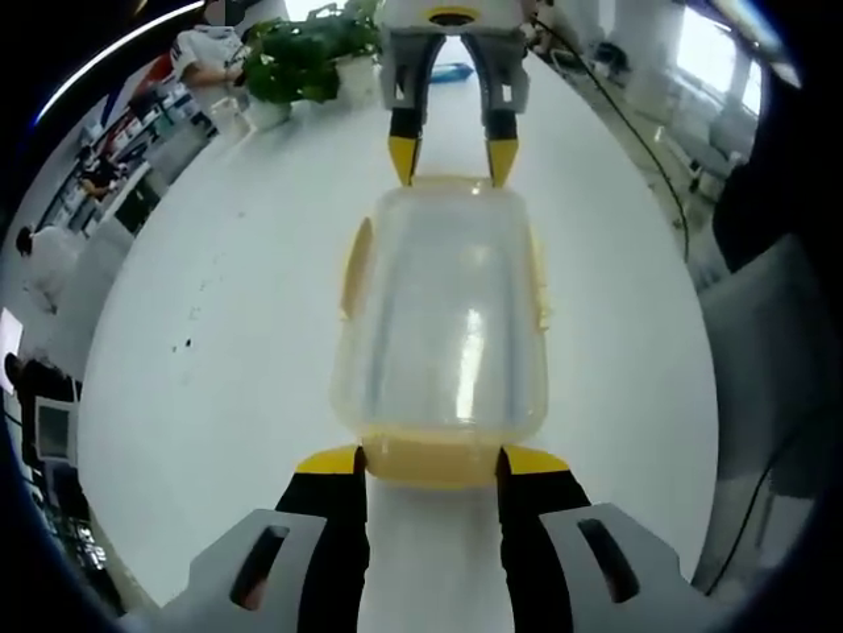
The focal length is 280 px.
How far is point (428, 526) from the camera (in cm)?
15.5
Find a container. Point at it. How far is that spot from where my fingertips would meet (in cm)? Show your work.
Where the fingertips would meet: pixel (424, 424), depth ≈ 12.4 cm
Container: pixel (440, 267), depth ≈ 22.9 cm
Ahead = object depth - fingertip depth = 22.9 - 12.4 = 10.5 cm
Right of the fingertips ≈ 1.2 cm
Down from the fingertips ≈ -9.1 cm
Straight-line distance = √(ahead² + right² + down²) = √(10.5² + 1.2² + (-9.1)²) = 13.9 cm
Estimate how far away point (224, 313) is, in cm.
25.3
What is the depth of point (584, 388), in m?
0.186
